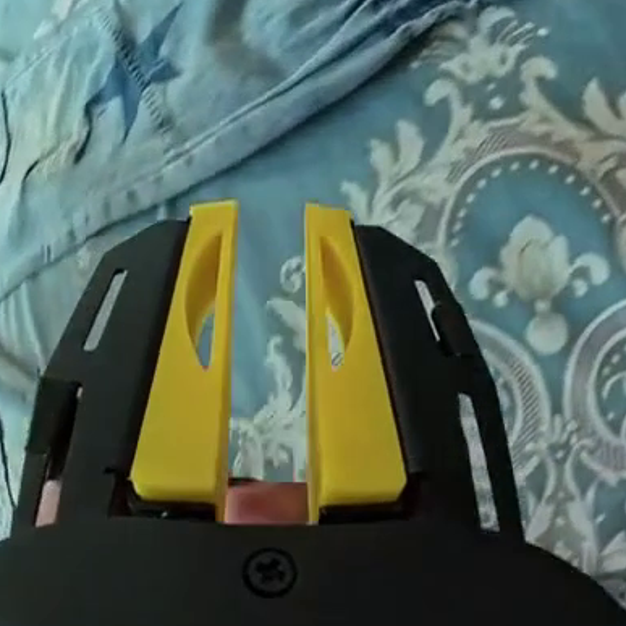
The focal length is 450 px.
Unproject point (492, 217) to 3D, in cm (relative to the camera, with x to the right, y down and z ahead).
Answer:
(8.7, -4.3, 20.7)

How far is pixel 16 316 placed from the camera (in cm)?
39.4

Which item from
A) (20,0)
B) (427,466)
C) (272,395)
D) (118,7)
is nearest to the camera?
(427,466)

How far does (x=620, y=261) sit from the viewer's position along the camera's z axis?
18.1cm

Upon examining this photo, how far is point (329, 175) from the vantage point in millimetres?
245

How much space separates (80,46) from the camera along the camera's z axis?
35.8 cm

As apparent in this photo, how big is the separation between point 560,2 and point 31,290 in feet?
1.549

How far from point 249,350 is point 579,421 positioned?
0.181m

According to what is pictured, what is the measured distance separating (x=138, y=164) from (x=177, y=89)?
64 mm

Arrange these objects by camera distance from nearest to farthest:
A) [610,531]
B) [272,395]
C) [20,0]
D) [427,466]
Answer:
1. [427,466]
2. [610,531]
3. [272,395]
4. [20,0]

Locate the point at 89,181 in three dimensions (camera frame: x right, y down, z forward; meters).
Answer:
(-0.189, -0.106, 0.343)

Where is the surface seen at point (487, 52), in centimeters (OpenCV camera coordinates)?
(9.5, -13.1, 20.3)

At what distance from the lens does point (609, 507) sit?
0.185 m

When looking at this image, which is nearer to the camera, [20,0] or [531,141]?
[531,141]

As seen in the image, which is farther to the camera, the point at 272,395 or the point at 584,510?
the point at 272,395

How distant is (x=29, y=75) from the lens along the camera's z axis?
402 mm

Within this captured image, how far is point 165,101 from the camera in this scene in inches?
11.96

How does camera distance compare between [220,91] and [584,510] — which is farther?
[220,91]

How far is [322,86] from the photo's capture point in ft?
0.804

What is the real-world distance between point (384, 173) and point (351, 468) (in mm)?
190

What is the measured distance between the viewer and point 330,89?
0.242 meters

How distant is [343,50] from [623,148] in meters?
0.164

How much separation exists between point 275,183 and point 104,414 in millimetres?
214
